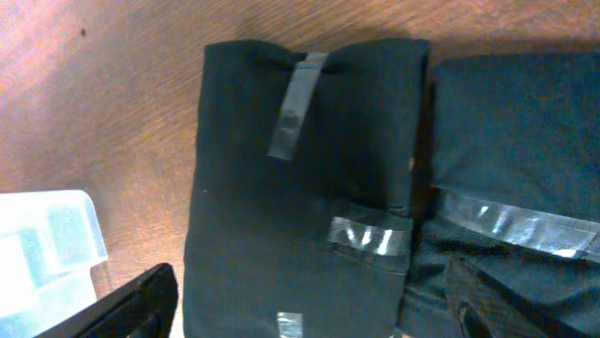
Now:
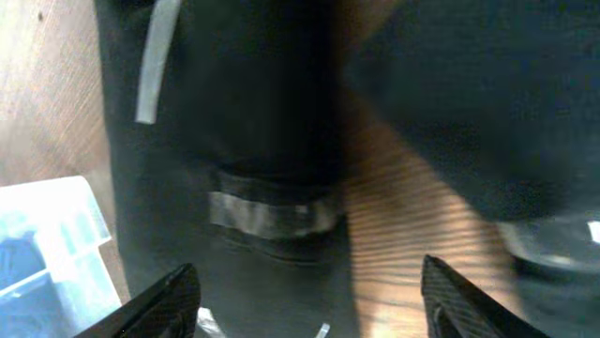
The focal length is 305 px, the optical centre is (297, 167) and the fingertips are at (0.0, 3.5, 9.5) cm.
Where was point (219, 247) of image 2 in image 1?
[329, 260]
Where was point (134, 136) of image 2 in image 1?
[259, 167]
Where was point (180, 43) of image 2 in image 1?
[316, 104]
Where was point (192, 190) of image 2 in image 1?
[317, 215]
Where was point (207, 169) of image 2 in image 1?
[335, 199]
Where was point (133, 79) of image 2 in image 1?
[264, 122]
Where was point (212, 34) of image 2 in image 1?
[349, 102]
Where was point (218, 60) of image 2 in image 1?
[355, 124]
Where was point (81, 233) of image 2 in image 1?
[75, 248]
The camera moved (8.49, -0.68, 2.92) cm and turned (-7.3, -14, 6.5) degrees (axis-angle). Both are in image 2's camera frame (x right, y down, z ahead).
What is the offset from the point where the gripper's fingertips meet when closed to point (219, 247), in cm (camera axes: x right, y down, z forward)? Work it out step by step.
Match in image 1: (329, 260)
Lens distortion: small
Without the rotation = (329, 260) rotated by (7.3, 14, -6.5) degrees = (414, 214)
Shift in x = 414 - 219 = 195 px
Pixels from centre = 414 - 297 = 117 px
Depth = (focal length * move right - pixels from centre * move ahead) / shift = (305 * 8.49 - 117 * 2.92) / 195 = (2589.45 - 341.64) / 195 = 2247.81 / 195 = 11.5 cm
Right of the camera = (x - centre x) * depth / focal length = (219 - 297) * 11.5 / 305 = -2.9 cm
Down from the camera = (y - centre y) * depth / focal length = (247 - 167) * 11.5 / 305 = 3.0 cm
From the fingertips = (right, down, depth) - fingertips = (-2.9, 3.0, 11.5) - (0.0, 3.5, 9.5) = (-2.9, -0.5, 2.0) cm
Between the fingers? no
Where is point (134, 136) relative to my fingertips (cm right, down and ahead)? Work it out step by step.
Match in image 1: (259, 167)
Lens distortion: small
Without the rotation = (259, 167) rotated by (7.3, 14, -6.5) degrees = (332, 128)
Shift in x = 332 - 134 = 198 px
Pixels from centre = 332 - 297 = 35 px
Depth = (focal length * move right - pixels from centre * move ahead) / shift = (305 * 8.49 - 35 * 2.92) / 198 = (2589.45 - 102.2) / 198 = 2487.25 / 198 = 12.6 cm
Right of the camera = (x - centre x) * depth / focal length = (134 - 297) * 12.6 / 305 = -6.7 cm
Down from the camera = (y - centre y) * depth / focal length = (136 - 167) * 12.6 / 305 = -1.3 cm
From the fingertips = (right, down, depth) - fingertips = (-6.7, -1.3, 12.6) - (0.0, 3.5, 9.5) = (-6.7, -4.8, 3.1) cm
Between the fingers? no
